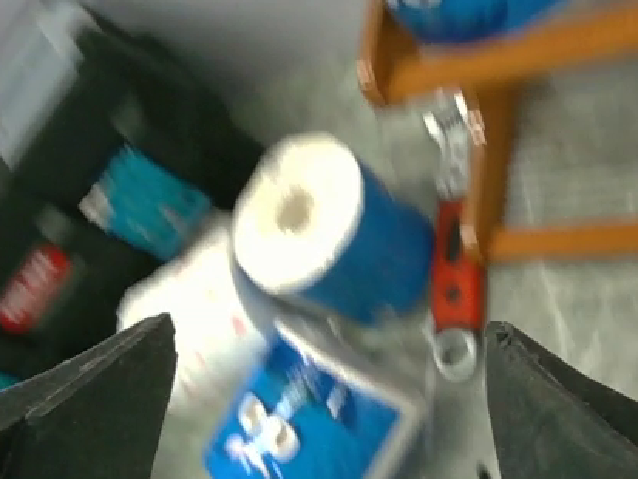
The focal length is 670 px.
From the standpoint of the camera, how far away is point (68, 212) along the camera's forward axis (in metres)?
0.533

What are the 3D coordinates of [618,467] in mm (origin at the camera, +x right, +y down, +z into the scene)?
(33, 25, 71)

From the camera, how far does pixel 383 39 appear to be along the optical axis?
35.9cm

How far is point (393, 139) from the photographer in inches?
22.24

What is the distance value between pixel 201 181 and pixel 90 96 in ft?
0.353

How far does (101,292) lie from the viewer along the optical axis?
1.875 ft

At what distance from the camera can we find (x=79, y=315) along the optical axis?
574mm

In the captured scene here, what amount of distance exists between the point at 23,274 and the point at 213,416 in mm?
192

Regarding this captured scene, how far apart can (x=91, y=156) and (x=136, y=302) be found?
11.8 centimetres

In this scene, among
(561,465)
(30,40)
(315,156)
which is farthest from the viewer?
(30,40)

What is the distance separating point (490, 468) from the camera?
16.02 inches

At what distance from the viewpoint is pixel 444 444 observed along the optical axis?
0.432 meters

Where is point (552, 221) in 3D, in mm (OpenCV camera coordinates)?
(157, -12, 444)

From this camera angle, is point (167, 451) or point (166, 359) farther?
point (167, 451)

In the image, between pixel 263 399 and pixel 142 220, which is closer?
pixel 263 399

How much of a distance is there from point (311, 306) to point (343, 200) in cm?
8.3

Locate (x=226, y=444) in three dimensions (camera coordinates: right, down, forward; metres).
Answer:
(-0.056, 0.124, 0.406)

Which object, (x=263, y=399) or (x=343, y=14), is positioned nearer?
(x=263, y=399)

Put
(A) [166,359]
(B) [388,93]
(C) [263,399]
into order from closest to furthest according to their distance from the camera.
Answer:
(A) [166,359] → (B) [388,93] → (C) [263,399]

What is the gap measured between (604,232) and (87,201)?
381 mm

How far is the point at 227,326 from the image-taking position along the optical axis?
0.463 meters

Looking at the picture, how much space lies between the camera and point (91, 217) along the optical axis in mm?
538

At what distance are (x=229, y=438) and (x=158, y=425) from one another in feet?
0.913
